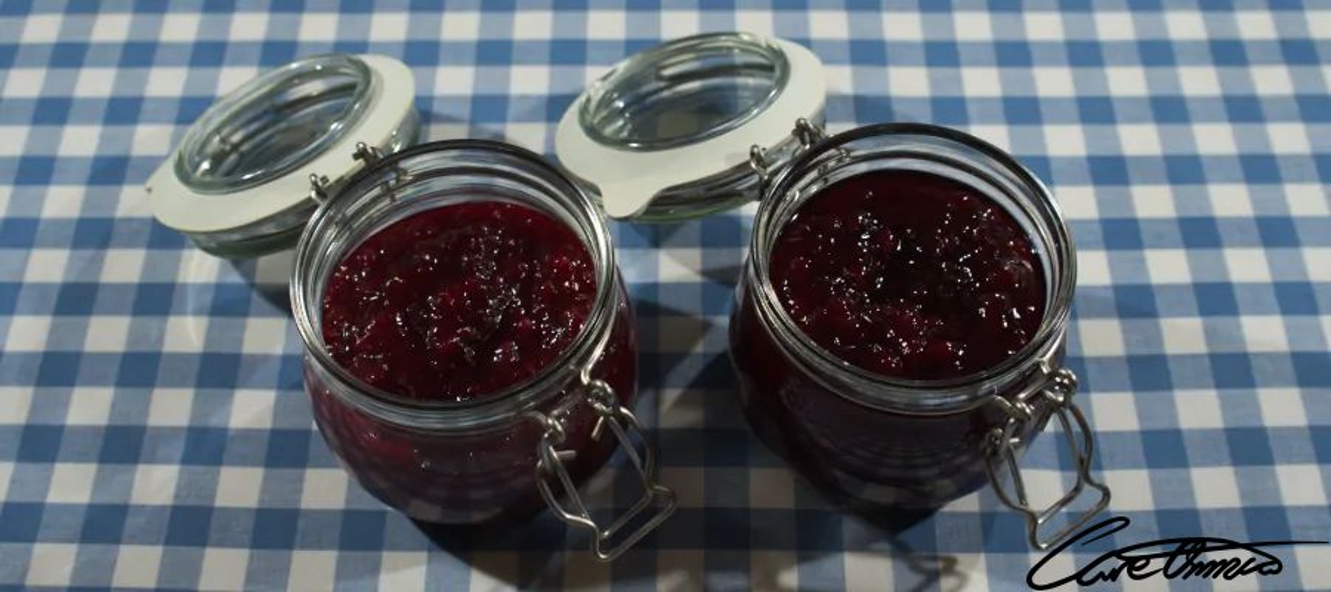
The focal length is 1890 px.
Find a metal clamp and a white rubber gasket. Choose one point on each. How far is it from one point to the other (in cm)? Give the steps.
Metal clamp: at (1075, 447), depth ≈ 56.5 cm
White rubber gasket: at (688, 160), depth ≈ 61.1 cm
Difference across the image ≈ 14.6 cm
Depth difference = 61.1 - 56.5 = 4.6 cm
Straight-line distance = √(difference across the image² + depth difference²) = √(14.6² + 4.6²) = 15.3 cm
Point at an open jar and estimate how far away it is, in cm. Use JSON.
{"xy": [783, 372], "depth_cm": 57.8}
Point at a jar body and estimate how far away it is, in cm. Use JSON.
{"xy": [880, 409], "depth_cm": 55.5}
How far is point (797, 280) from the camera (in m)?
0.569
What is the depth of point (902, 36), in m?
0.724
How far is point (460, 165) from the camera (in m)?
0.599
